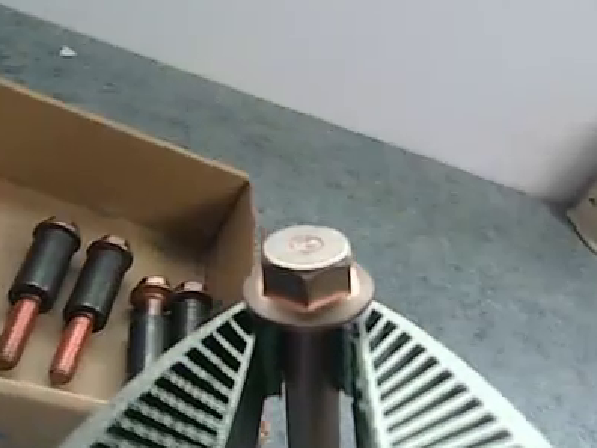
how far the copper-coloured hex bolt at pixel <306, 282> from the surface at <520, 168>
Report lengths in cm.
57.5
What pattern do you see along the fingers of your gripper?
The gripper fingers have a row of parallel ribs with dark gaps between them.
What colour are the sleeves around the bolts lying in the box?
The sleeves around the bolts in the box are black.
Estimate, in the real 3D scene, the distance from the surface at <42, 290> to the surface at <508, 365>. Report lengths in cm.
29.0
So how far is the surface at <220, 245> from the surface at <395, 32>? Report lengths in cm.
25.4
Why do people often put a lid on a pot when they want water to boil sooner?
A lid traps heat and steam in the pot, so the water heats up faster.
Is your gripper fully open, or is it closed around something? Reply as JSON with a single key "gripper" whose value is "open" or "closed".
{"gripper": "closed"}
